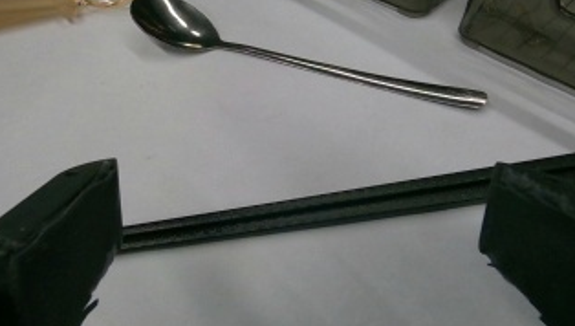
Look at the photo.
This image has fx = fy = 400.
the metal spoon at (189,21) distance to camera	0.205 m
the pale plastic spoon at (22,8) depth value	0.222 m
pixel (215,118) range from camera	0.179 m
